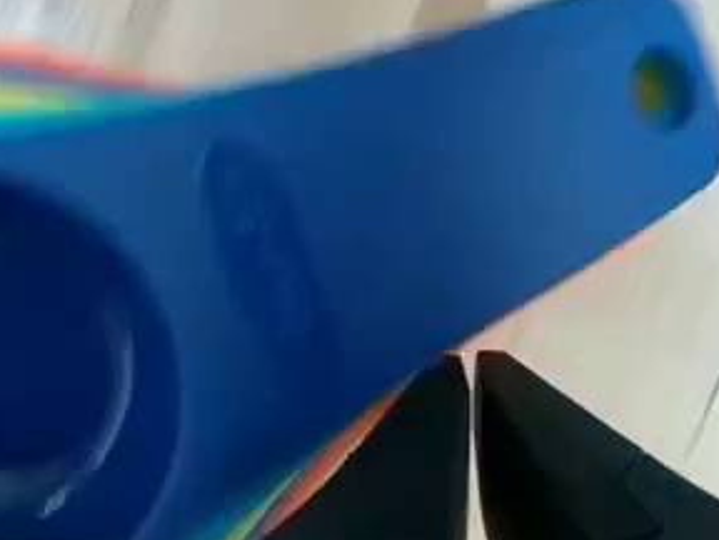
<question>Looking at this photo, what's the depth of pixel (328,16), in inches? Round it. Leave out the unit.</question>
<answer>6</answer>
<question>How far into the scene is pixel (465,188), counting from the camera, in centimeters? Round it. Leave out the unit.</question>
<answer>11</answer>
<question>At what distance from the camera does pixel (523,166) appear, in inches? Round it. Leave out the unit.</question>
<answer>5</answer>
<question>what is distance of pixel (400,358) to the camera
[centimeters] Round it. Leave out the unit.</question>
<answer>11</answer>
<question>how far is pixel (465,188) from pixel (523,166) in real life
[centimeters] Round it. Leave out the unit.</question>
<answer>1</answer>
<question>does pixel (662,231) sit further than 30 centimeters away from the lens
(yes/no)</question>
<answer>no</answer>
